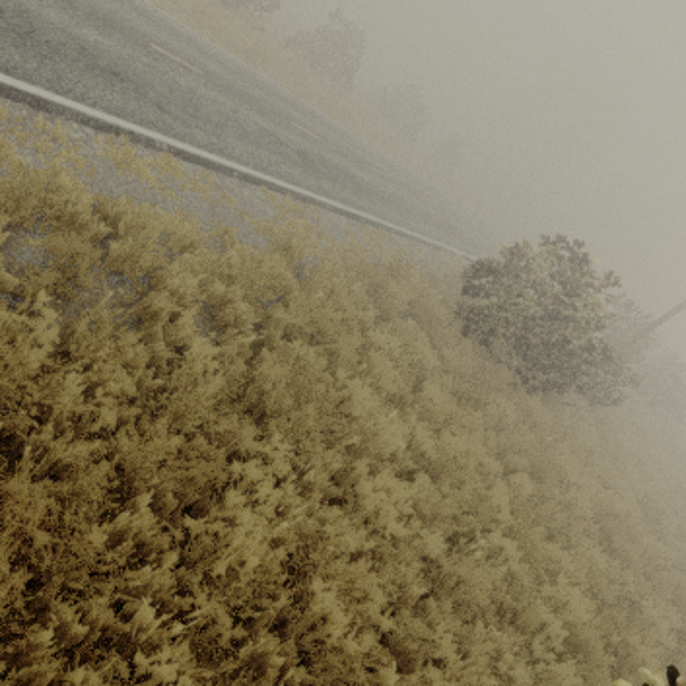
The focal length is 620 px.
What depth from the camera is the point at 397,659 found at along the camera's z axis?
6048 mm

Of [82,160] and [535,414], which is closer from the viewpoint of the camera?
[82,160]

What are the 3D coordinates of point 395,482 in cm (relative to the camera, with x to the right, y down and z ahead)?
(54, 147, 703)

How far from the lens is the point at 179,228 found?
7814 mm

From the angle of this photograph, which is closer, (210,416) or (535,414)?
(210,416)

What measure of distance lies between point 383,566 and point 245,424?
2.05m

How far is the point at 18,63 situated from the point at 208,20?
1450 centimetres

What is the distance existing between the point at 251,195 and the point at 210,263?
146 inches

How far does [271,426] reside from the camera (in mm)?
6130

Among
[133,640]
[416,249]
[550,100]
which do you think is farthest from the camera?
[550,100]

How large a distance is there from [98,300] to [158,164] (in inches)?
144

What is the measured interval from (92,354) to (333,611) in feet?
8.94

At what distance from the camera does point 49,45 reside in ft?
27.2

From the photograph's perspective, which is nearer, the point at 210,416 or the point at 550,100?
the point at 210,416

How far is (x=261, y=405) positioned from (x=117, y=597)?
2.88 meters

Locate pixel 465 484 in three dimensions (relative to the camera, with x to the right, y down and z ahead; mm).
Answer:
(1563, 1800, 8600)

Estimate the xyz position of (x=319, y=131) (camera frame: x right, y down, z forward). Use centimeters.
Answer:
(-80, -707, 1992)

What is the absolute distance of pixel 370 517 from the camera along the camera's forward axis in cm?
648

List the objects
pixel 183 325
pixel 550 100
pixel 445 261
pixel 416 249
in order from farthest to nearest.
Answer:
1. pixel 550 100
2. pixel 445 261
3. pixel 416 249
4. pixel 183 325

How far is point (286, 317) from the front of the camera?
798 cm
